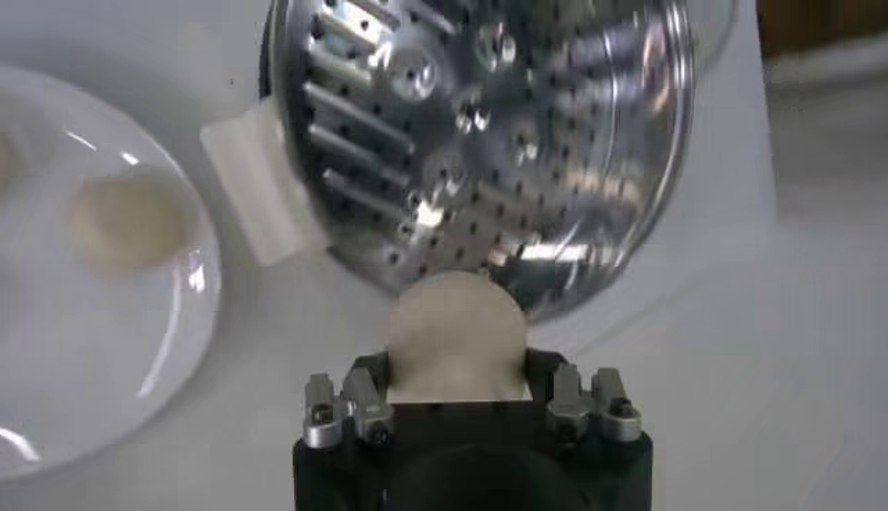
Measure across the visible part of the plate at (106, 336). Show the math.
Physical size ≈ 28.6 cm
Edge pixels: (110, 107), (110, 443)
Size in pixels = 443 - 107 = 336 px
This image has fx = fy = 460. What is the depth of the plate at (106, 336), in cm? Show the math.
Distance = focal length · physical size / size in pixels = 460 · 28.6 / 336 = 39.2 cm
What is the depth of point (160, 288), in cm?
40.6
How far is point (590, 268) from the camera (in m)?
0.34
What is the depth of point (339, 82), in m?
0.30
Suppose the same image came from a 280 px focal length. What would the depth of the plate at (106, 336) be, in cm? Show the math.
Distance = focal length · physical size / size in pixels = 280 · 28.6 / 336 = 23.8 cm
